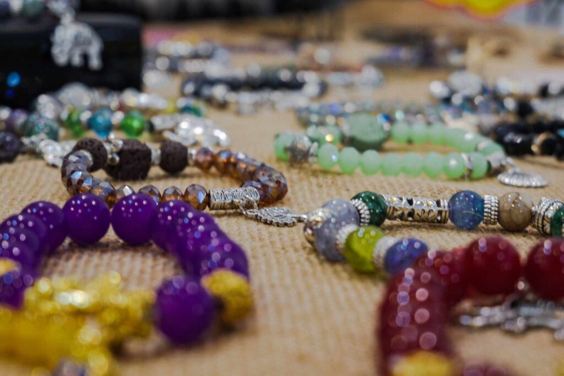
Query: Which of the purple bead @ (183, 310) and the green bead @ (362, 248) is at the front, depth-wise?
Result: the purple bead
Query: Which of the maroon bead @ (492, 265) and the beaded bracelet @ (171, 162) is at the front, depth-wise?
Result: the maroon bead
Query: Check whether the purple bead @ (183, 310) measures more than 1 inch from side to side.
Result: no
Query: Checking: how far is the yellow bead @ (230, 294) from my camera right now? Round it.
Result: 8 inches
